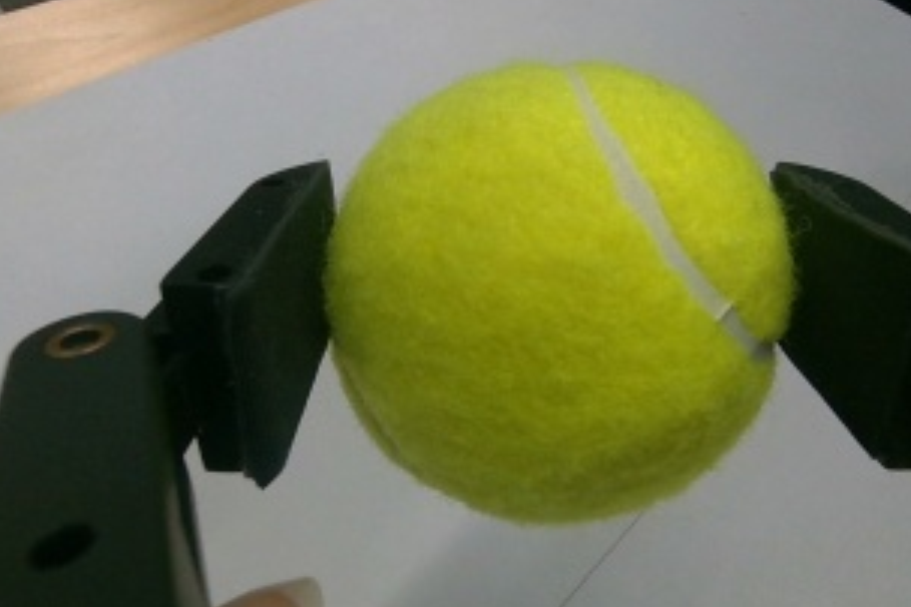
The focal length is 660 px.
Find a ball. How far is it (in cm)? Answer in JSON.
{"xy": [560, 289], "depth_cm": 7.9}
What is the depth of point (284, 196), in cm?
9.5
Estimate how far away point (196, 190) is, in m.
0.27
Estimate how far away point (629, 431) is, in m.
0.08
